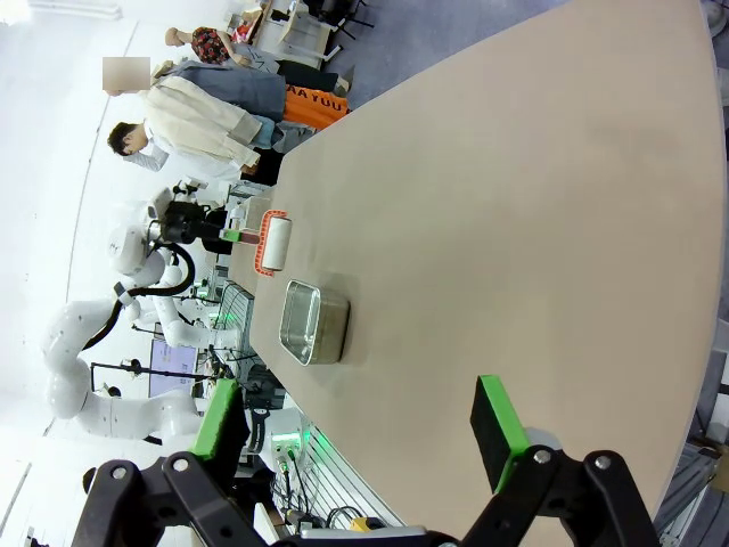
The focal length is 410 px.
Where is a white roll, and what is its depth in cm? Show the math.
Pixel: (279, 228)
Edge pixels: (271, 269), (282, 217)
Size in pixels = √((282 - 271)² + (269 - 217)²) = 53 px
Actual size ≈ 10.4 cm
Distance = focal length · actual size / size in pixels = 410 · 10.4 / 53 = 80.5 cm
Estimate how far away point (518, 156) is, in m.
0.380
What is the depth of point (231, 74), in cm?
175.2
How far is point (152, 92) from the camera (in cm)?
156.9
